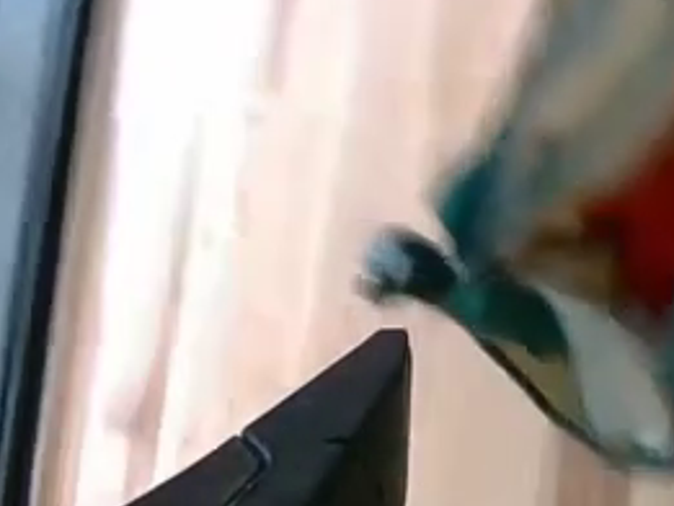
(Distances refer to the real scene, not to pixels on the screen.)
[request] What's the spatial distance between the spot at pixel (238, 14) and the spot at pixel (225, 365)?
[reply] about 19.2 centimetres
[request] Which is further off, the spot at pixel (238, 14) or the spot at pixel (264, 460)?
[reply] the spot at pixel (238, 14)
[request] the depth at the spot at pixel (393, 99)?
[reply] about 41.9 centimetres
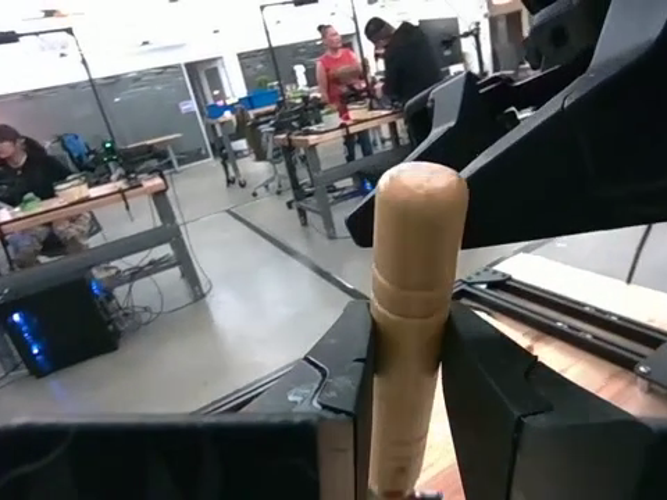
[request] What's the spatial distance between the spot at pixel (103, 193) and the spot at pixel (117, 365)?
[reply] about 99.6 centimetres
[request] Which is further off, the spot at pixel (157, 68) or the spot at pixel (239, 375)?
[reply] the spot at pixel (157, 68)
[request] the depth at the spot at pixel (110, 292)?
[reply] about 282.9 centimetres
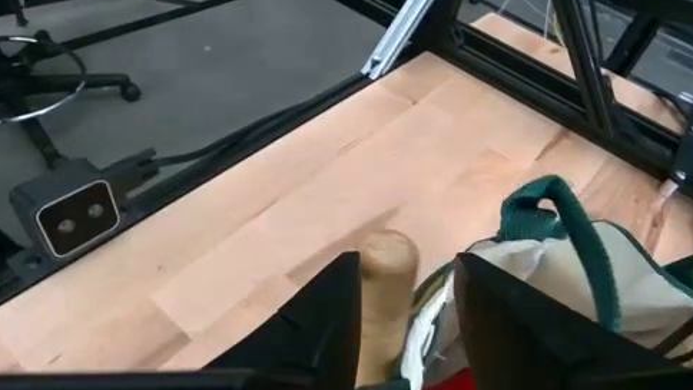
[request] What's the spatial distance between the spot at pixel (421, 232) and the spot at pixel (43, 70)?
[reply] about 178.7 centimetres
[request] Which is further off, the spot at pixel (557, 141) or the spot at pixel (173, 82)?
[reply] the spot at pixel (173, 82)
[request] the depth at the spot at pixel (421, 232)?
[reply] about 36.7 centimetres
